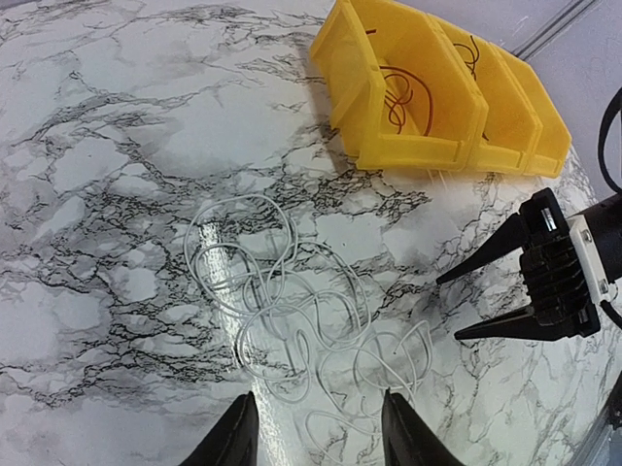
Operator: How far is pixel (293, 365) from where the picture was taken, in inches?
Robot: Roughly 8 inches
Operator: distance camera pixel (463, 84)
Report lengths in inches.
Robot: Roughly 10 inches
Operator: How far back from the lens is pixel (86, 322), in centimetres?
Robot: Roughly 16 centimetres
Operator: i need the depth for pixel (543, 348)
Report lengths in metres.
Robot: Roughly 0.30 metres
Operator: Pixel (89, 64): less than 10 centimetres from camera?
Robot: No
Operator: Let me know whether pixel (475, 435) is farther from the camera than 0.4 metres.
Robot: No
